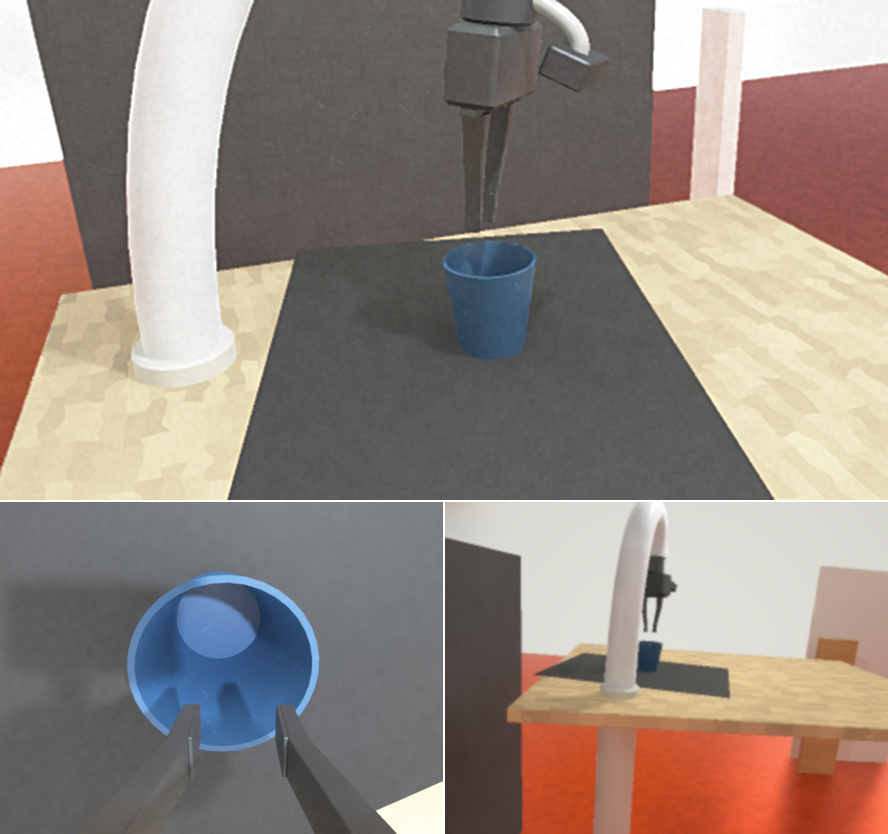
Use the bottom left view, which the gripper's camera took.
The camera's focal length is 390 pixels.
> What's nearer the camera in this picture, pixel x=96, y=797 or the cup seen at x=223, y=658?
The nearer one is the cup seen at x=223, y=658.
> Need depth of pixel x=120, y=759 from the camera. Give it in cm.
Maybe 28cm.
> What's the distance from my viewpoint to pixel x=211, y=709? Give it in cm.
I'd say 21cm.
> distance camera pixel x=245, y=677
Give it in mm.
227mm from the camera.
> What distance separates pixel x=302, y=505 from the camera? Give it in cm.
It's roughly 22cm from the lens.
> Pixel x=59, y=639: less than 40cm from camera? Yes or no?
yes
